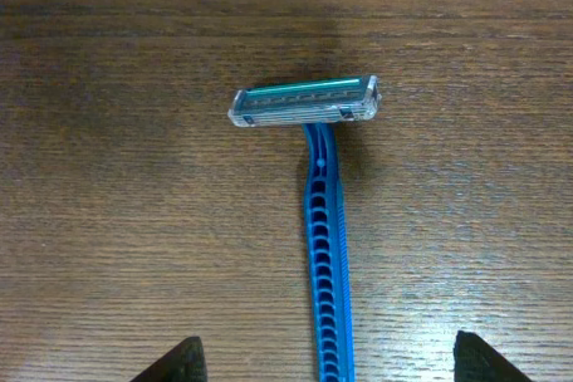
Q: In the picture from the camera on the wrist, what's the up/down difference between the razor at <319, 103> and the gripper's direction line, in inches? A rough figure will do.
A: Aligning the fingers with the razor at <319, 103>, as seen in the wrist camera, takes a vertical move of 2in up.
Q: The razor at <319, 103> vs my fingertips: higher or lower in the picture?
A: In the picture, the razor at <319, 103> appears higher than the fingertips.
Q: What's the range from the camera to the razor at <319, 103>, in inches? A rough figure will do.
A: From the lens, the razor at <319, 103> is about 4in away.
